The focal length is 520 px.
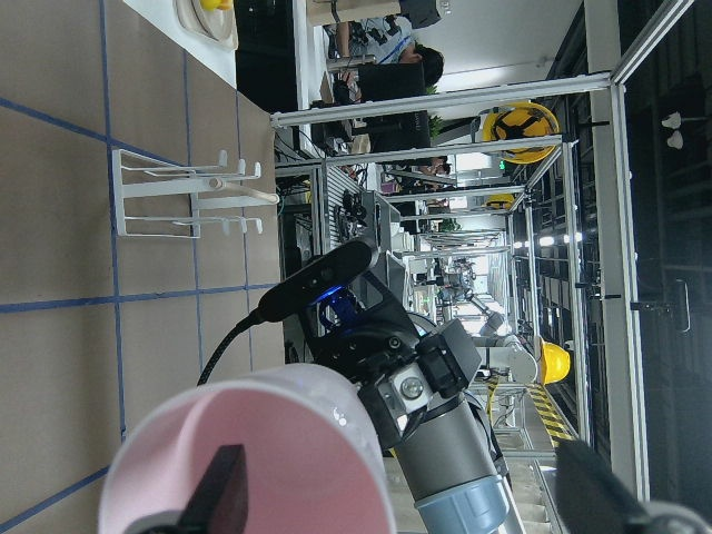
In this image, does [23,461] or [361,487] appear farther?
[23,461]

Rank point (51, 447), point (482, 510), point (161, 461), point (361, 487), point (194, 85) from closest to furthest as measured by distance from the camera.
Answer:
1. point (161, 461)
2. point (361, 487)
3. point (482, 510)
4. point (51, 447)
5. point (194, 85)

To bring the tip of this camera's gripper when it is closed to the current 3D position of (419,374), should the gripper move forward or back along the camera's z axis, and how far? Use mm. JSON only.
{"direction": "forward", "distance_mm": 106}

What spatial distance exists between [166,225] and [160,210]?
2.8 cm

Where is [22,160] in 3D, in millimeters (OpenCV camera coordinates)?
(-404, -130, 618)

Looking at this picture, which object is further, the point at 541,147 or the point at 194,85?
the point at 541,147

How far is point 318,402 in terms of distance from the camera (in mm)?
171

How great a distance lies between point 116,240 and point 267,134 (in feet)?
2.416

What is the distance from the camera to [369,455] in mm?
183

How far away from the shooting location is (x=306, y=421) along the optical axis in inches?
7.95

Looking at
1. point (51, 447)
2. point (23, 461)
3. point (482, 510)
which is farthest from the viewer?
point (51, 447)

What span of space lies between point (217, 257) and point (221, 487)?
1015 millimetres

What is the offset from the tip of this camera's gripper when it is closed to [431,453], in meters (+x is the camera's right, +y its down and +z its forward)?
(0.043, 0.086, 0.240)

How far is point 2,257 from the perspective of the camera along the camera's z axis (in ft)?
1.916

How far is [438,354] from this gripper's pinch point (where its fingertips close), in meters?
0.109

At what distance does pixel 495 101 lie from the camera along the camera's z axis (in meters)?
1.368

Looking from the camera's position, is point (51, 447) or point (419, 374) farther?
point (51, 447)

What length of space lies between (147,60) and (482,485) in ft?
2.774

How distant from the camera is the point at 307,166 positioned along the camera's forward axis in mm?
2041

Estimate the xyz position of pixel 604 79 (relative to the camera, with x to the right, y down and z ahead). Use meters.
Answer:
(0.623, -0.482, 1.307)

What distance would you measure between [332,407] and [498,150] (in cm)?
184.5

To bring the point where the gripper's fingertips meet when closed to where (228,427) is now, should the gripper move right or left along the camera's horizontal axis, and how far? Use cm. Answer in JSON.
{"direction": "left", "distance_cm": 6.0}

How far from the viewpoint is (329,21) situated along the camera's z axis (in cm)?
222.5

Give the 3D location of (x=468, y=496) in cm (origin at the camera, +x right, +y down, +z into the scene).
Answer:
(8.4, 17.4, 39.4)

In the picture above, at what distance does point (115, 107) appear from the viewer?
79.0cm

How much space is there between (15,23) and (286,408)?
66.8 cm

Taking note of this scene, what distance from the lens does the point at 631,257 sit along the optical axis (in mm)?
1414
